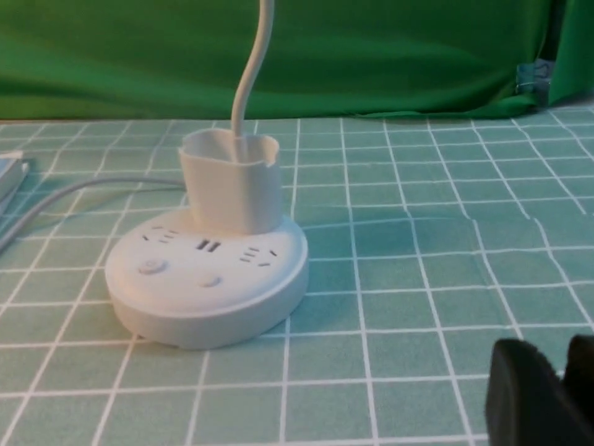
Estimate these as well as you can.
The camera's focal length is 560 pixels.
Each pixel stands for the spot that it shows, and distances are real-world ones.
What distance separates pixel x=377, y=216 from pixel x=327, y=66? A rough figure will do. 0.23m
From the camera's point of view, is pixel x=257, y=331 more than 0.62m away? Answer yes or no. no
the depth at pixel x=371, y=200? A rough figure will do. 0.48m
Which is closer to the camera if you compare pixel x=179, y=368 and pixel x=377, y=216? pixel x=179, y=368
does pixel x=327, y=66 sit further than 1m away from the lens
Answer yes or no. no
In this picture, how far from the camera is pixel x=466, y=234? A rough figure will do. 0.43m
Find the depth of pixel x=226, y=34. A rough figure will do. 0.61m
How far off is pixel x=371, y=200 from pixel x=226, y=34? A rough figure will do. 0.27m
